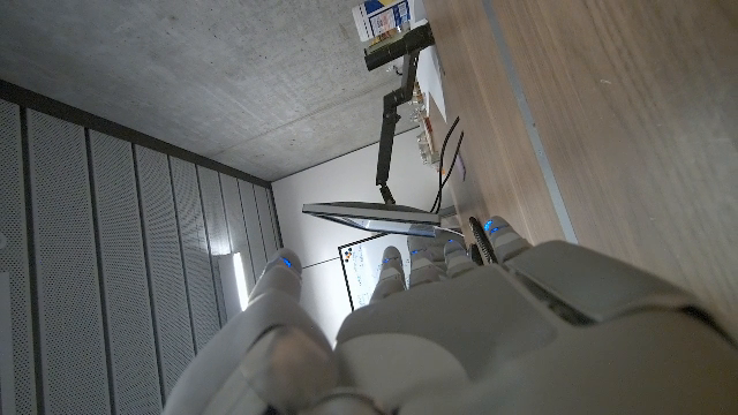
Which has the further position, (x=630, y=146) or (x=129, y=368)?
(x=129, y=368)

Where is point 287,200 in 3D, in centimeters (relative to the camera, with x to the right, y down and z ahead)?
(-81.3, -18.4, 251.7)

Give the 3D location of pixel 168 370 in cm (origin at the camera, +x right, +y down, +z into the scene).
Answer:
(-99.1, 68.0, 125.8)

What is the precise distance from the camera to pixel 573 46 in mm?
174

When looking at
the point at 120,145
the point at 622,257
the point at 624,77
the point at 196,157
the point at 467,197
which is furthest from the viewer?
the point at 196,157

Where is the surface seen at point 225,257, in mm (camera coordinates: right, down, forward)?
(-984, 233, 1736)

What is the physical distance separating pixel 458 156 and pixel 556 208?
52.3 cm

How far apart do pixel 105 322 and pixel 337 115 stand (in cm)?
158.1

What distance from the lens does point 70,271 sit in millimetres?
1019

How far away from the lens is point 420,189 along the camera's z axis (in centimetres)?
220.1

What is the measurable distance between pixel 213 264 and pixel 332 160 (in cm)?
129.7

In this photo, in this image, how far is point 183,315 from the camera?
140.7 centimetres

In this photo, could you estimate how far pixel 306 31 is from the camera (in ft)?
3.77

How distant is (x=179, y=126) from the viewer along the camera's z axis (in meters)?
1.49

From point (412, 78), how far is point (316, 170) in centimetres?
185.0

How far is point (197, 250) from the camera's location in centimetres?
160.3

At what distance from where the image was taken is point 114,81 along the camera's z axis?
1.11 m

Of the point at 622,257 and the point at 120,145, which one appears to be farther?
the point at 120,145

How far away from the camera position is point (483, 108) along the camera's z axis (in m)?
0.39

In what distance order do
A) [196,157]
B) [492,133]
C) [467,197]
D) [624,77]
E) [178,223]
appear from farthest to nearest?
[196,157]
[178,223]
[467,197]
[492,133]
[624,77]

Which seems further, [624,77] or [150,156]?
[150,156]

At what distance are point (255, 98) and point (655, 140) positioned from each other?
5.416 ft

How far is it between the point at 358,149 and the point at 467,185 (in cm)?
181.6
